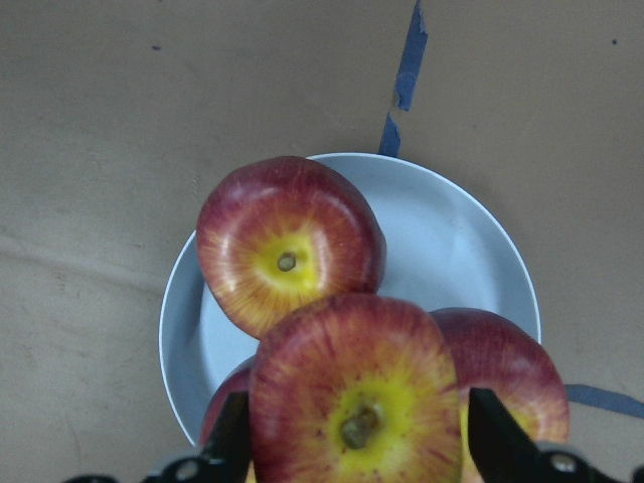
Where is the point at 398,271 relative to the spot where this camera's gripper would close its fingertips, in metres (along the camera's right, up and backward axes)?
(0.026, 0.043, -0.078)

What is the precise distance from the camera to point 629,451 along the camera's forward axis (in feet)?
0.811

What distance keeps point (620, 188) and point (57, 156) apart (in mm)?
288

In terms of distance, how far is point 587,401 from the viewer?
246 millimetres

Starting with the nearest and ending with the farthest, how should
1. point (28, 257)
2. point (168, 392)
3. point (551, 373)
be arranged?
1. point (551, 373)
2. point (168, 392)
3. point (28, 257)

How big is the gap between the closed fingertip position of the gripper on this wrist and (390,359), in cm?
3.9

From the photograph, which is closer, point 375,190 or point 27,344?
point 375,190

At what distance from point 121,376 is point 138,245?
2.89 inches

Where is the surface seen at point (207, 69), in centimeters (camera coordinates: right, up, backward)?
(-5.9, 8.8, -23.7)

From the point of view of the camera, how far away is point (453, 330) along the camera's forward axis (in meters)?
0.183

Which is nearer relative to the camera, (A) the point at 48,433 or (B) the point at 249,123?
(B) the point at 249,123

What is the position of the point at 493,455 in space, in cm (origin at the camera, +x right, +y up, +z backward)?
(4.6, -5.8, -12.7)

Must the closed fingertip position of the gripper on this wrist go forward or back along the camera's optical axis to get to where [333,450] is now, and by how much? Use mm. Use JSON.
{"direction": "back", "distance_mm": 31}

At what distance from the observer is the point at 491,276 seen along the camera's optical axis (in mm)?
231

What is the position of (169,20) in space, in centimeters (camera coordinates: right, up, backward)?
(-7.8, 11.3, -23.6)

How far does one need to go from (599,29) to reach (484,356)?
17.2 centimetres

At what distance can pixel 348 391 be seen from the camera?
131 millimetres

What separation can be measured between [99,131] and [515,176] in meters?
0.215

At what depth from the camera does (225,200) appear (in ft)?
0.573

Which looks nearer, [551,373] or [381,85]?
[551,373]

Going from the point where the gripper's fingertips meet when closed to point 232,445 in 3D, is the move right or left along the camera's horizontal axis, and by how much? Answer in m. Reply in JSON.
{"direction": "left", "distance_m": 0.035}

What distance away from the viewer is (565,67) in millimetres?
229

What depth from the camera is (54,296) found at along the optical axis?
0.826ft

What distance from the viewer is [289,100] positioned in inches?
9.32

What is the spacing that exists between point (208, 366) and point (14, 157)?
151 millimetres

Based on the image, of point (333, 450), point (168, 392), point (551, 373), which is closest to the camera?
point (333, 450)

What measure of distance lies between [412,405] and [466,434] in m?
0.041
